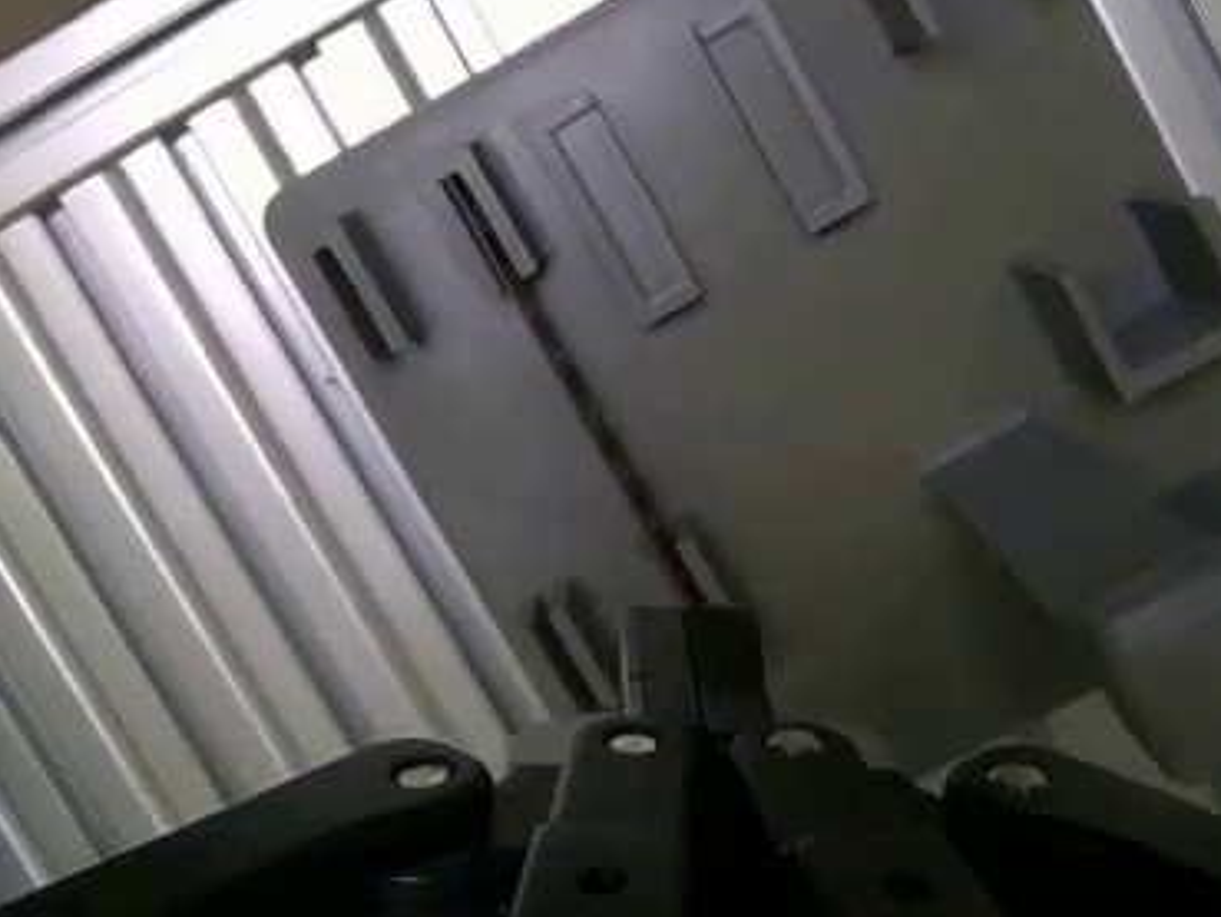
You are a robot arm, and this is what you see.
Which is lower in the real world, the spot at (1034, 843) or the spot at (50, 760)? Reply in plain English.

It's the spot at (50, 760).

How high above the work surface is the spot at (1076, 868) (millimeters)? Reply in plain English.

It's 234 millimeters up.

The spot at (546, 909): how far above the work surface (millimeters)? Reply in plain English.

Its height is 254 millimeters.

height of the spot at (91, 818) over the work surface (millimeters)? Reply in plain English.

It's 0 millimeters up.

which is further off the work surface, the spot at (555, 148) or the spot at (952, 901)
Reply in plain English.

The spot at (952, 901) is higher.

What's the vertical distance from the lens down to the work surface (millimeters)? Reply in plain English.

It's 339 millimeters up.

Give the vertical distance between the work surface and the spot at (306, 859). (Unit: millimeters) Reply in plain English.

It's 243 millimeters up.

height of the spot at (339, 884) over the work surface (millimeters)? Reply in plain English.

It's 241 millimeters up.

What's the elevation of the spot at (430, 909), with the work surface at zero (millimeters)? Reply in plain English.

Its height is 237 millimeters.

